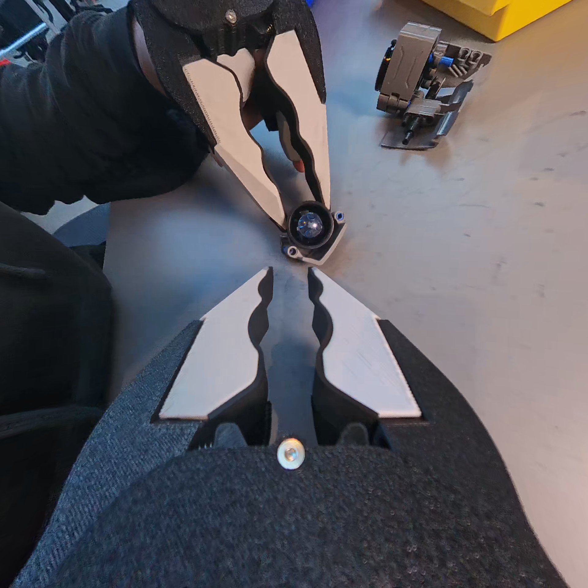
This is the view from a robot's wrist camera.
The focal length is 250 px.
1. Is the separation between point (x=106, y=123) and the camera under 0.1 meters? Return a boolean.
False
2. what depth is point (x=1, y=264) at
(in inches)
From the lens, point (x=1, y=264) is about 6.5 inches away.
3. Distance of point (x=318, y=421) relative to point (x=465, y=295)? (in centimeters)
The Euclidean distance from point (x=465, y=295) to point (x=318, y=421) measures 11.3 centimeters.
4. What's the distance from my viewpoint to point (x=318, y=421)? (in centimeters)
Looking through the camera, point (x=318, y=421) is about 14.3 centimeters away.
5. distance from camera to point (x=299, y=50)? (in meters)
Point (x=299, y=50) lies at roughly 0.146 meters from the camera.
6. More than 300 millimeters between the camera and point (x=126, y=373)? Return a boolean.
False
